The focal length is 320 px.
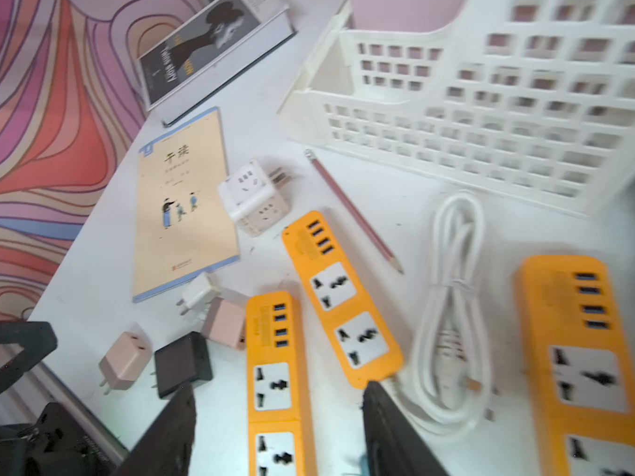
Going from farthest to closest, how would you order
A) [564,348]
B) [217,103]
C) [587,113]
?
[217,103]
[564,348]
[587,113]

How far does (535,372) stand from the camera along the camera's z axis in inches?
9.71

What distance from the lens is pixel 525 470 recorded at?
246 mm

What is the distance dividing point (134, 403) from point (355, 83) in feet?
1.43

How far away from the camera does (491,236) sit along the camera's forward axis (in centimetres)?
31.0

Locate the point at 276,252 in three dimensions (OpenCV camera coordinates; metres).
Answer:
(-0.050, 0.015, 0.364)

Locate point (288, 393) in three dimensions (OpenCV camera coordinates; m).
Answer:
(-0.027, 0.124, 0.276)

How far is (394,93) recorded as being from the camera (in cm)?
37.2

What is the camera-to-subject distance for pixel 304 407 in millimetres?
279

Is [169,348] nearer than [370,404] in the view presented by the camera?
No

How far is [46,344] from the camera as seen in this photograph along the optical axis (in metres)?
0.18

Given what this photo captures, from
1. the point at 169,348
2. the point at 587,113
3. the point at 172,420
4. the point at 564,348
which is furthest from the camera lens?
the point at 169,348

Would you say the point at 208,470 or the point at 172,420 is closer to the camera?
the point at 172,420

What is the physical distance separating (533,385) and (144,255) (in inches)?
17.10

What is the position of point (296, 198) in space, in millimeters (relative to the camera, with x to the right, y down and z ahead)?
(-28, -46, 384)

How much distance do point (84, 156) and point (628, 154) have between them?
676mm

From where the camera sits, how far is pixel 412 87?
35.0cm

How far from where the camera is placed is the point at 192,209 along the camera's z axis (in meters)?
0.42

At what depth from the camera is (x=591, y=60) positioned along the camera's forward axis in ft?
0.60

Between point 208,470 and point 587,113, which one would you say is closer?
point 587,113

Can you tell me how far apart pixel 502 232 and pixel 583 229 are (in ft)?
0.19

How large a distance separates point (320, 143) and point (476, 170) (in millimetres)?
173

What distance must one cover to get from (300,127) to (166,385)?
30.6 centimetres
